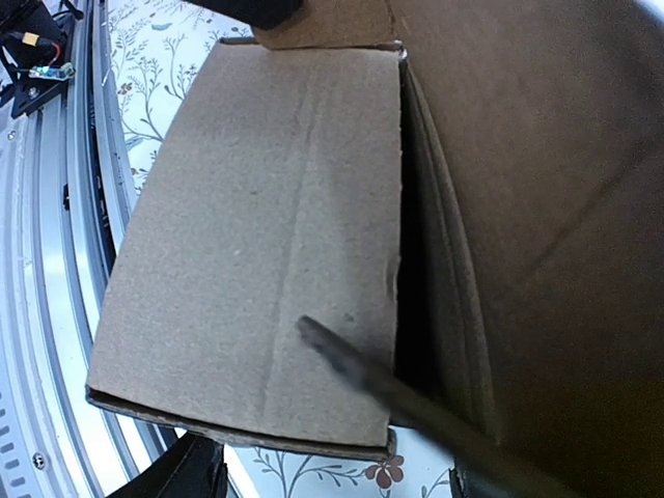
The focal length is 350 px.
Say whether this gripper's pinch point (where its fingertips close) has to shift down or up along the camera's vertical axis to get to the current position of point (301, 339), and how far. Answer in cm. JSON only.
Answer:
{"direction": "up", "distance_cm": 3.7}

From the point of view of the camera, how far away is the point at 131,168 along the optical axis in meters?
0.201

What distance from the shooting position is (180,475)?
0.206 feet

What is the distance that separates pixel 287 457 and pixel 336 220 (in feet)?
0.393

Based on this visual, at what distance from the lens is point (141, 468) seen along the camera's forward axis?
0.441 ft

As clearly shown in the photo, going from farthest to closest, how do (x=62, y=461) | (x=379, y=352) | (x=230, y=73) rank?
(x=62, y=461) → (x=230, y=73) → (x=379, y=352)

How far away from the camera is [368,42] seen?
0.287ft

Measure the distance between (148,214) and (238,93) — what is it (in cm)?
3.9

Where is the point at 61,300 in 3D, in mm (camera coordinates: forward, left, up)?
(167, 163, -32)

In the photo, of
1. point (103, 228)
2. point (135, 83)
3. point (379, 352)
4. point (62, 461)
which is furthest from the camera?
point (135, 83)

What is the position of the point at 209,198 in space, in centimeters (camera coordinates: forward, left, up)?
(7.2, 2.7, 1.0)

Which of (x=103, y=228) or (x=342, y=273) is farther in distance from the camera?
(x=103, y=228)

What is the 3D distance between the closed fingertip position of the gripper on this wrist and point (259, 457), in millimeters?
71

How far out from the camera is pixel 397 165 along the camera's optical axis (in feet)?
0.240

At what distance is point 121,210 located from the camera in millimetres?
193

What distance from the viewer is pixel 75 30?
0.930 feet

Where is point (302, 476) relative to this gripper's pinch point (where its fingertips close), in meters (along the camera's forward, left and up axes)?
(0.042, 0.015, -0.050)

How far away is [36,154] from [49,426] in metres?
0.212

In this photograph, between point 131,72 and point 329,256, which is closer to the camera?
point 329,256

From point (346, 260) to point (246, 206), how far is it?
24 millimetres

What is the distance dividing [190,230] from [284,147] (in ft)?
0.090

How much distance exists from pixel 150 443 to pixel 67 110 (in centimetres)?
27.4

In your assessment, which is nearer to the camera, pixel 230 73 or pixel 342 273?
pixel 342 273

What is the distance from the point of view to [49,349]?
0.512 feet

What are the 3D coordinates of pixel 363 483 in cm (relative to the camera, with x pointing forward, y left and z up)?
(13.3, -1.3, -10.6)

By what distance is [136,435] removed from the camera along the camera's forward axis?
141 mm

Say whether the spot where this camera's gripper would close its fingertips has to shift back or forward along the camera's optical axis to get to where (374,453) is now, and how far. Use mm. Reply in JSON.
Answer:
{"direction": "back", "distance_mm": 43}
